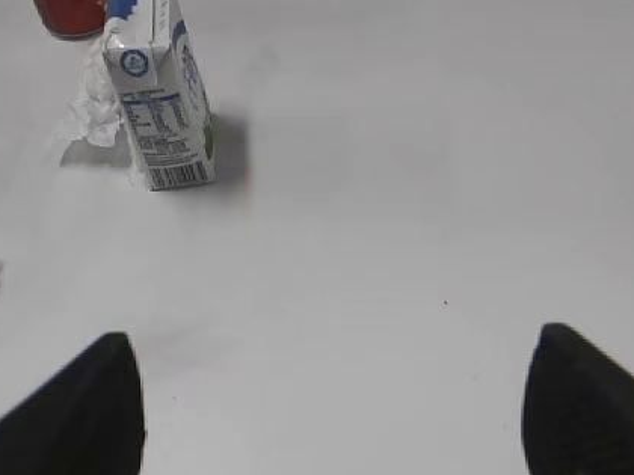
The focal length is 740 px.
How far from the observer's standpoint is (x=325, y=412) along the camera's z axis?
34.9 centimetres

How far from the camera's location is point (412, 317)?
375 millimetres

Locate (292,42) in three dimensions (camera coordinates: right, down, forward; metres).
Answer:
(-0.017, -0.135, 0.514)

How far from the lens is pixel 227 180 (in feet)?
1.451

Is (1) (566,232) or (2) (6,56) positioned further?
(2) (6,56)

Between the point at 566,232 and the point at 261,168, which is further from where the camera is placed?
the point at 261,168

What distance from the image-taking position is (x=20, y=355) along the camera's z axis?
15.00 inches

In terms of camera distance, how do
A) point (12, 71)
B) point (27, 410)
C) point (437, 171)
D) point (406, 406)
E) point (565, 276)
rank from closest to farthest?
point (27, 410)
point (406, 406)
point (565, 276)
point (437, 171)
point (12, 71)

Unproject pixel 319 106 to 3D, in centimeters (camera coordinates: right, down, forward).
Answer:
(0.2, -8.4, 47.4)

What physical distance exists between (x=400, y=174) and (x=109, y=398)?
1.127 feet

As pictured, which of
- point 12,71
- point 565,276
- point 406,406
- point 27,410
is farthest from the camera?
point 12,71

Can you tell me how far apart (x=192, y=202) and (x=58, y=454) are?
35.0cm

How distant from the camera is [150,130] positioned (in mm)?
402

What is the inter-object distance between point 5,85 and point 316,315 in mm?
284

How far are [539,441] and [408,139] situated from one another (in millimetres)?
350

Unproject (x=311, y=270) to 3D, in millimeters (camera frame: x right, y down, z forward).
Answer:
(-3, 18, 398)

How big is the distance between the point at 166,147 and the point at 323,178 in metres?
0.091

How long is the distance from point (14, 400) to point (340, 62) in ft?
0.941

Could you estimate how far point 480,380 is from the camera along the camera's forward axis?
352 mm

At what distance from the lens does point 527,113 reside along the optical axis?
45.5 centimetres

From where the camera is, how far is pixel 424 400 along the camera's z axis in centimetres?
34.8

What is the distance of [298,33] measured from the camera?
1.702 feet

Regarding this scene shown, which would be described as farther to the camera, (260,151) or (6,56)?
(6,56)
